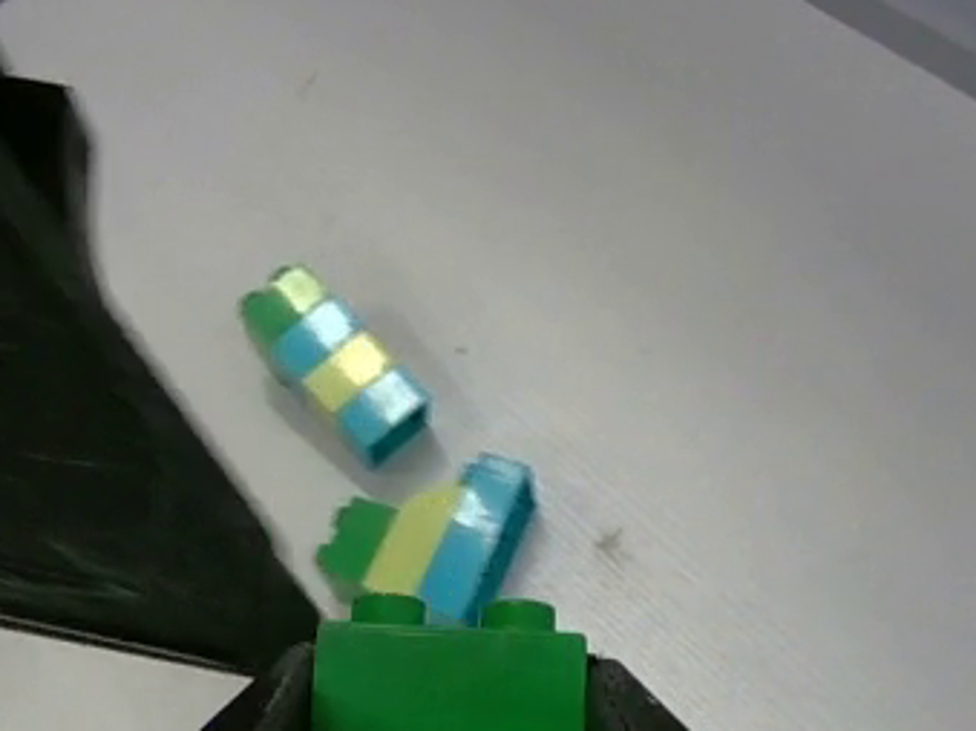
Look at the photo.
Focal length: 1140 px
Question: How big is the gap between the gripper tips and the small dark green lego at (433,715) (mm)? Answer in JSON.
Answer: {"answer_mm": 20}

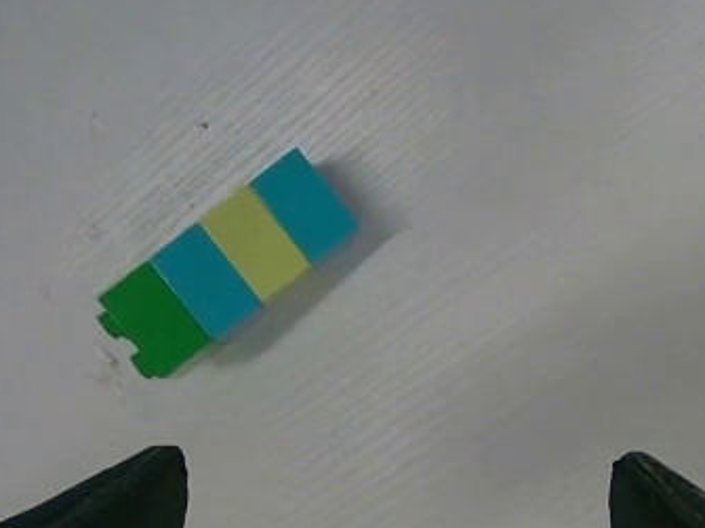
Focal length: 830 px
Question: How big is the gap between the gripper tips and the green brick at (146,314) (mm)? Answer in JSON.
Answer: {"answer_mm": 130}

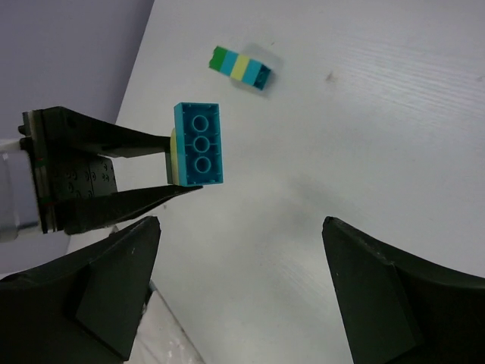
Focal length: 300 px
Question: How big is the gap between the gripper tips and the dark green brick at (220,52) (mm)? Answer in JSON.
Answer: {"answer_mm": 324}

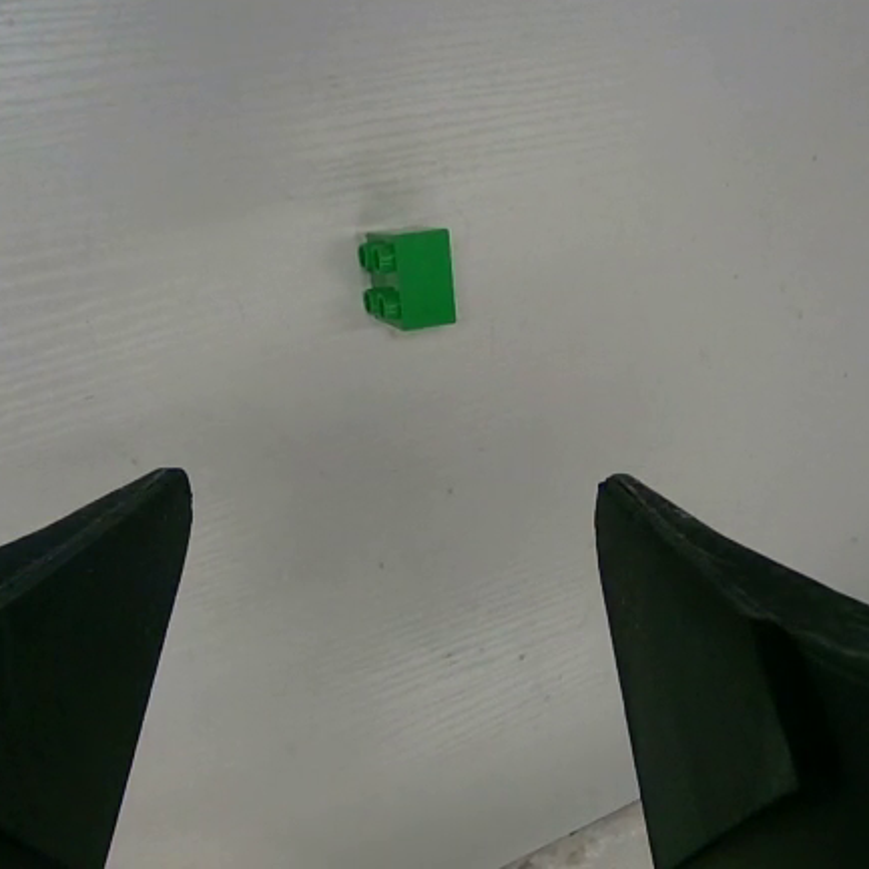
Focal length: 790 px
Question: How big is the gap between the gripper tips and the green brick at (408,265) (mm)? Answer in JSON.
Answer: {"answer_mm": 118}

